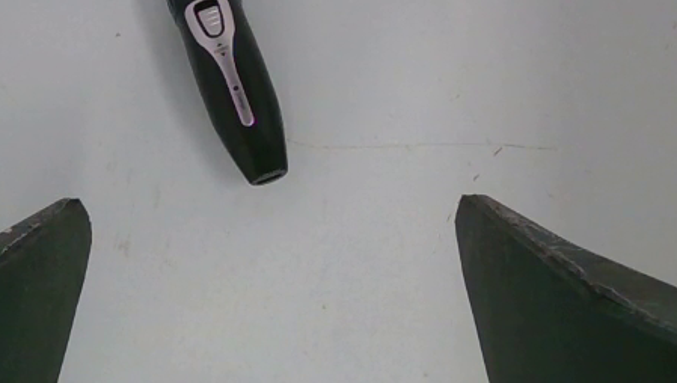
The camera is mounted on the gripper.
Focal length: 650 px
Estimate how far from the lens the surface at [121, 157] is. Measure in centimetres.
35.4 cm
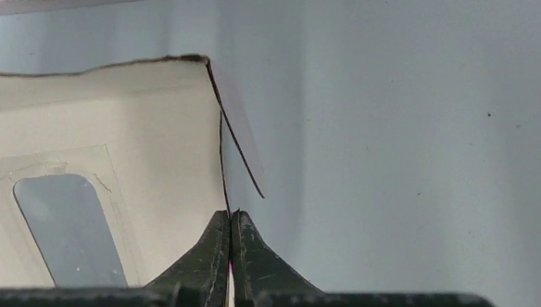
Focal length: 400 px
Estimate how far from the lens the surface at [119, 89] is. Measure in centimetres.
17.9 cm
